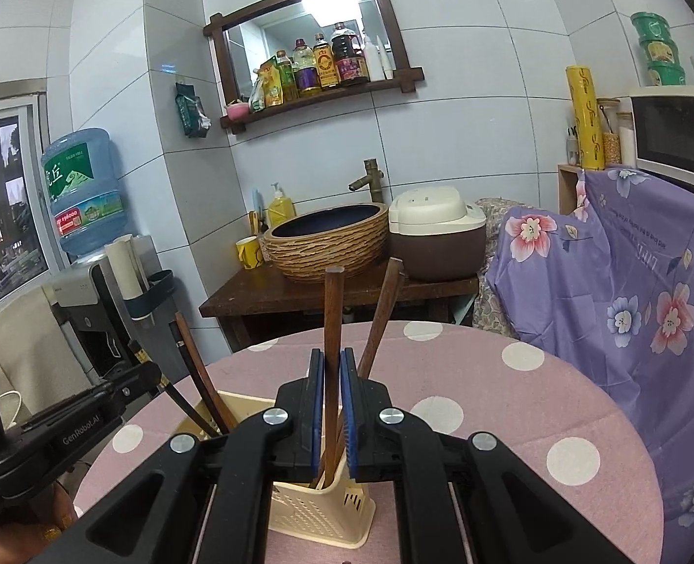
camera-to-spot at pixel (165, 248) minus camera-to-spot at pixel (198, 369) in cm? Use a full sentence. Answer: The depth of the spot at pixel (165, 248) minus the depth of the spot at pixel (198, 369) comes out to 62.5 cm.
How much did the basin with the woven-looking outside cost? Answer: I can't tell its price from a photo.
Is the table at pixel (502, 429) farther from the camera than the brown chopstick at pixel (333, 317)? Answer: yes
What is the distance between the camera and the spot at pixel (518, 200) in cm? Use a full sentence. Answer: From the lens, the spot at pixel (518, 200) is about 100.0 cm away.
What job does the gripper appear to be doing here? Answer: Handling chopsticks at a basket
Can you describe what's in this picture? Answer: A black gripper reaches over a round pink table with white dots toward a cream basket of sticks, with a basin, a bottled-water dispenser and a mirror shelf of bottles in the tiled room behind.
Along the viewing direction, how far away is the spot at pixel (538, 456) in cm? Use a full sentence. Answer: The distance from the camera to the spot at pixel (538, 456) is 24.6 cm.
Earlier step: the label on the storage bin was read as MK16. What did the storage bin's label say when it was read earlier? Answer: The label was read as MK16.
